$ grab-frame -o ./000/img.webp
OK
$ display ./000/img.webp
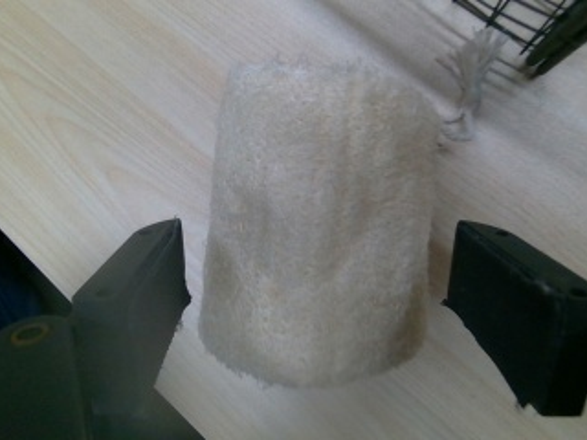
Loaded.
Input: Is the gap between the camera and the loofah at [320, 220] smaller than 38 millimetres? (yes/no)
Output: no
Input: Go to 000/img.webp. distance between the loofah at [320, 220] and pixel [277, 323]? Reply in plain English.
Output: The distance is about 22 millimetres.
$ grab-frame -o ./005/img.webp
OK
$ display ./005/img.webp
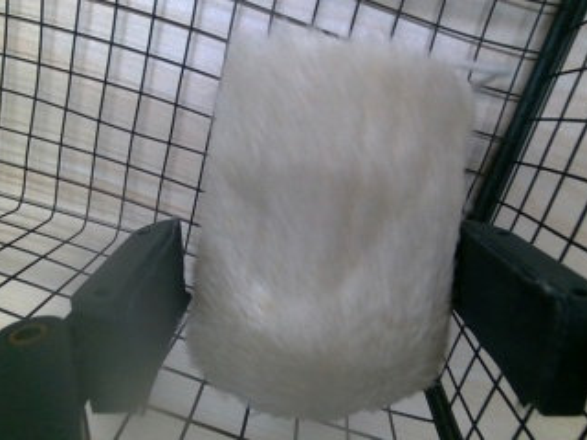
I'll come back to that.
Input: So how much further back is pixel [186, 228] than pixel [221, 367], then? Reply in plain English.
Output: The gap is 64 millimetres.
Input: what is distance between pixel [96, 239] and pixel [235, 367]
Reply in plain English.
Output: Around 99 millimetres, point to point.
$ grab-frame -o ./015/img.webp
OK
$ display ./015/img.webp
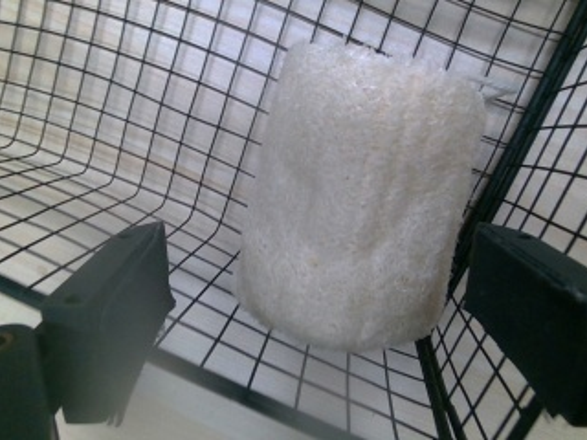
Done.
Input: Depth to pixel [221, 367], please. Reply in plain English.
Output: Maybe 186 millimetres.
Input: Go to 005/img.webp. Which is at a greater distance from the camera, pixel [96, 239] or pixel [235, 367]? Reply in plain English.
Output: Pixel [96, 239].
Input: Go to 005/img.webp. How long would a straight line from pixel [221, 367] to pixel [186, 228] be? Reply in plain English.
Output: Best guess: 74 millimetres.
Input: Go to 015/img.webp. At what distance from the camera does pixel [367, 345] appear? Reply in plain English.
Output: 104 millimetres or so.
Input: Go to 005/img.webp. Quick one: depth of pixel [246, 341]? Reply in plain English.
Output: The camera is 80 millimetres from pixel [246, 341].
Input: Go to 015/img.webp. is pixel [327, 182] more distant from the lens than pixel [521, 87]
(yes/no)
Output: no
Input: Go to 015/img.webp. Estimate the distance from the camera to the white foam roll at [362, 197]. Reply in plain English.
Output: Close to 98 millimetres.
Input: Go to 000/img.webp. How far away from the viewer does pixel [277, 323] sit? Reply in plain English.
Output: Close to 78 millimetres.
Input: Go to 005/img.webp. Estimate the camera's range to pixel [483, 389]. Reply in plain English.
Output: 153 millimetres.
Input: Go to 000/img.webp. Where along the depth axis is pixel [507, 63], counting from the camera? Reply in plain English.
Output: It's 126 millimetres away.
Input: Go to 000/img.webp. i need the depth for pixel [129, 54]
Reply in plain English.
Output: Approximately 169 millimetres.
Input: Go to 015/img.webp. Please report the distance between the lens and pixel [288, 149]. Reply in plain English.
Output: The depth is 104 millimetres.
